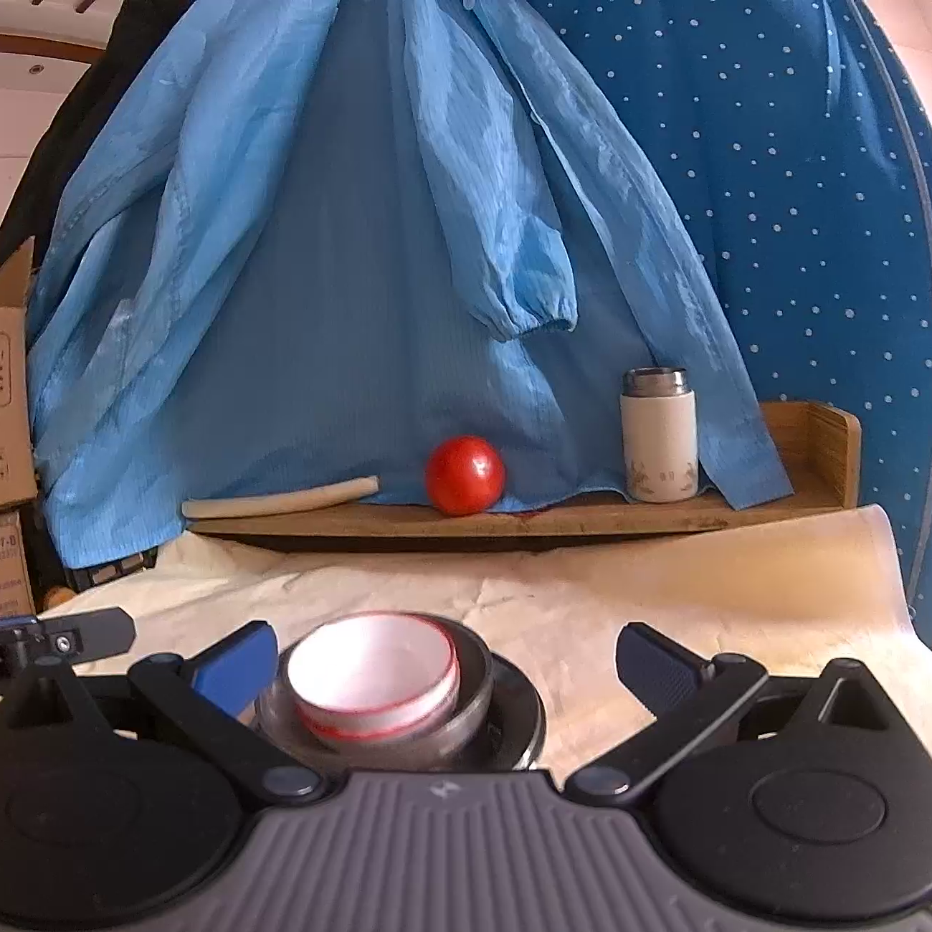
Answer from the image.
Answer: to be horizontally centred in the photo, the white thermos moves left.
The red tomato at [465, 474] is the target; the vertical direction the white plate at [375, 672] needs to travel in the image is up.
In this photo, the way the steel bowl at [472, 706] must go, left or right, to reach the white thermos is right.
The steel bowl at [472, 706] is the target; the vertical direction the red tomato at [465, 474] needs to travel in the image is down.
direction to move the white thermos to reach the red tomato at [465, 474], left or right: left
The dark metal plate at [522, 706] lies, in relation to the white plate at [375, 672], on the right side of it in the image.
Looking at the image, the dark metal plate at [522, 706] is positioned relative to the red tomato at [465, 474] in this vertical direction: down.
